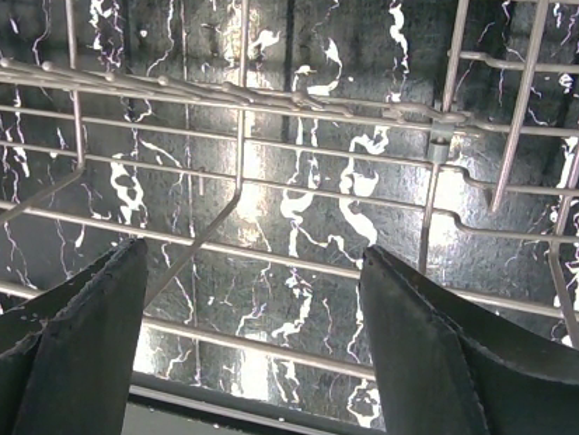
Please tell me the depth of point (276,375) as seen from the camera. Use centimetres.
roughly 43.9cm

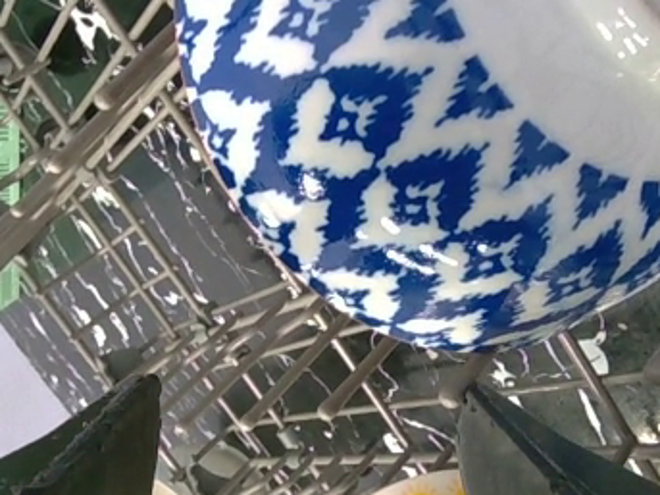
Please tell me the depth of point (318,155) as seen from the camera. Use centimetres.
roughly 11.1cm

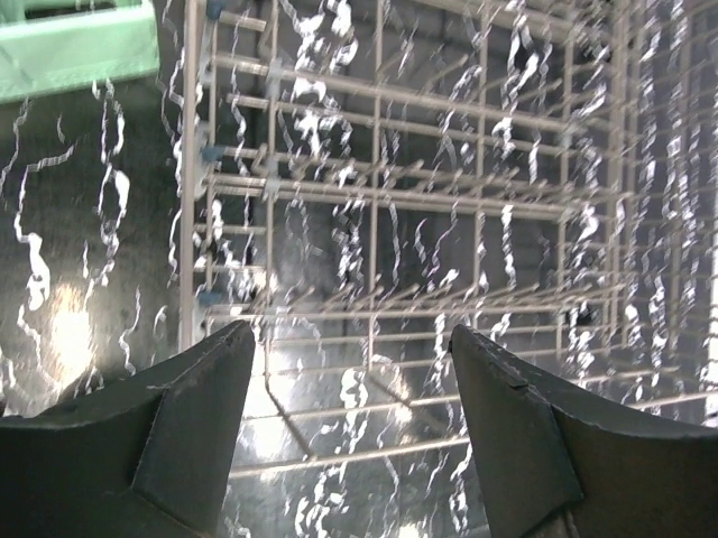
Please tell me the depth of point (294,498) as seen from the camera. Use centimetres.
roughly 40.0cm

